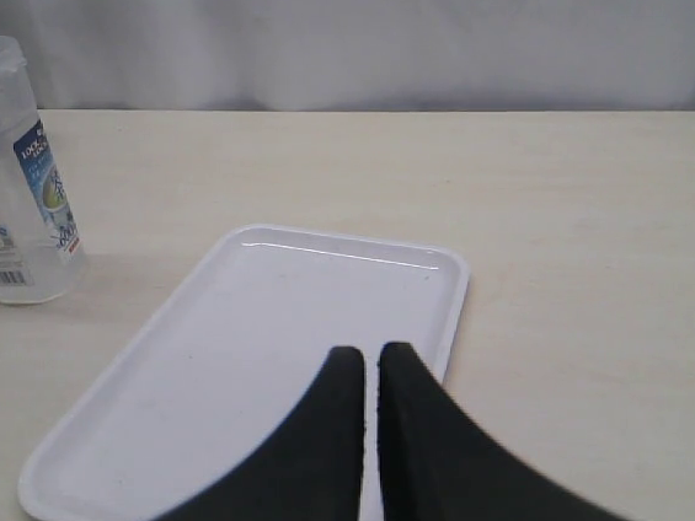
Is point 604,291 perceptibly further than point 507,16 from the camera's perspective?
No

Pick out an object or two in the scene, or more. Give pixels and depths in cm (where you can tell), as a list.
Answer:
- clear container (11,173)
- tray (203,382): 37.4 cm

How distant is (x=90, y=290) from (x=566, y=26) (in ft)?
1.71

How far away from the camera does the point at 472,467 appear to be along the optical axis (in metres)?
0.07

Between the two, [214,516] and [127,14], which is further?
[127,14]

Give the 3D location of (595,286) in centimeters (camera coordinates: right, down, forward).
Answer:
(17.6, 1.9, 43.0)

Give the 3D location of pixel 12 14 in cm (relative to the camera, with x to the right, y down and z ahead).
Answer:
(-37.5, -27.7, 68.6)

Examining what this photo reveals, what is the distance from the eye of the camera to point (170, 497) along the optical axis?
314 millimetres

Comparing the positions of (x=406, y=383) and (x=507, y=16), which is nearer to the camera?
(x=406, y=383)

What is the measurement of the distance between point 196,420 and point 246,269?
141mm

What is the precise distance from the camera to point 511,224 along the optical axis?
0.50 m

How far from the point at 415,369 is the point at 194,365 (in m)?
0.31

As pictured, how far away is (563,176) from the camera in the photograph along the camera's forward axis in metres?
0.56

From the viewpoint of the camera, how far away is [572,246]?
47.1 centimetres

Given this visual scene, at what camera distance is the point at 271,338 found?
40.2 cm

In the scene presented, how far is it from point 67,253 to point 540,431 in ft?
1.14

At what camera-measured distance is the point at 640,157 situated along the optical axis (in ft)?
1.91

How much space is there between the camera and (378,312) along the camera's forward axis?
418mm
